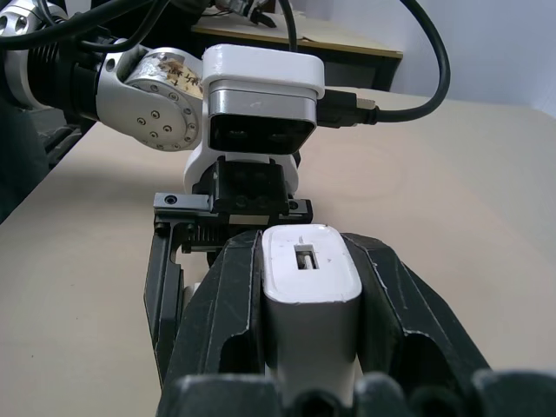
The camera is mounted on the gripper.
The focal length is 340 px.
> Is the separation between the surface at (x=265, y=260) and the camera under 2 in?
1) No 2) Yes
1
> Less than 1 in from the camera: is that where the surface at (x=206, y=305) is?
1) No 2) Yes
1
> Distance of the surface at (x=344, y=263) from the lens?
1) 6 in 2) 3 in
2
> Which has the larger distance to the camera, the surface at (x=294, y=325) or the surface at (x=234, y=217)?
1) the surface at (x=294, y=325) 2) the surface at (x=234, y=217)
2
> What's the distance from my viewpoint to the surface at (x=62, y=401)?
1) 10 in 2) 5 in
2
